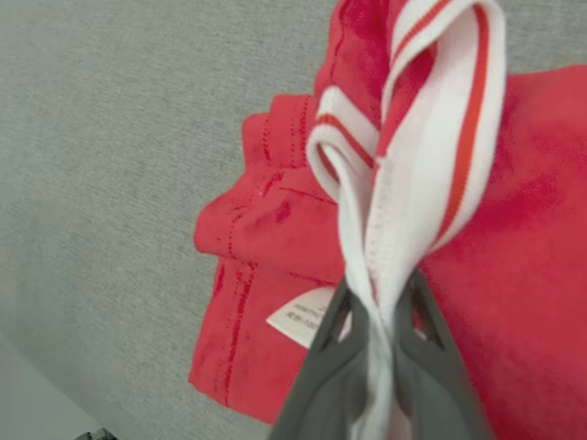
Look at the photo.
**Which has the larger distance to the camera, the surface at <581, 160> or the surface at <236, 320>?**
the surface at <236, 320>

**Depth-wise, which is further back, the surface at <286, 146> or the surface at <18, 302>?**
the surface at <18, 302>

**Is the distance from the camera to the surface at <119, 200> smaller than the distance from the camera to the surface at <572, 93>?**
no

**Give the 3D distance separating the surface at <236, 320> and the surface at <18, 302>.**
about 20.4 centimeters

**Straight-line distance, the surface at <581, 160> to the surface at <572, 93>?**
about 2.3 centimeters

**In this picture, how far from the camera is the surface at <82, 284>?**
about 29.6 centimeters

